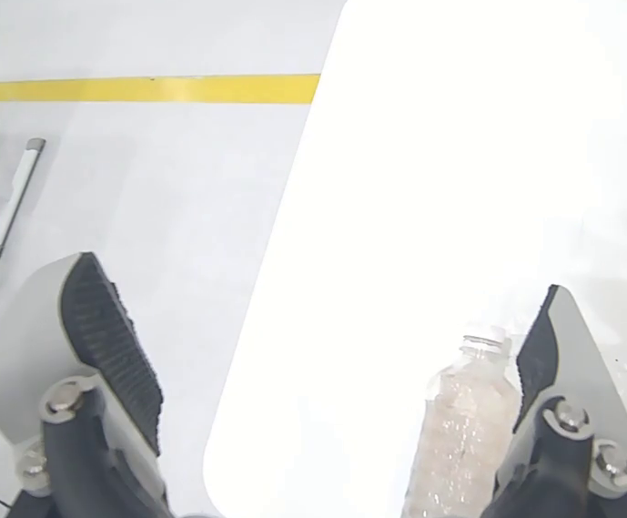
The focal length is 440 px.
Input: What's the depth to pixel (232, 67)?
Output: It's roughly 1.40 meters from the lens.
Input: is pixel (277, 68) further away than 0.7 meters from cam
Output: yes
Input: how far away is pixel (199, 195) from pixel (277, 68)
Output: They're about 0.45 meters apart.
Input: Based on this photo, what's the distance between pixel (232, 67) and pixel (308, 37)?
Output: Approximately 0.26 meters.
Input: Based on this photo, what's the distance between pixel (152, 314) and pixel (454, 353)?
Output: The distance is about 1.04 meters.
Input: Pixel (454, 353) vs pixel (152, 314): is the first one nearer the camera?
Output: yes
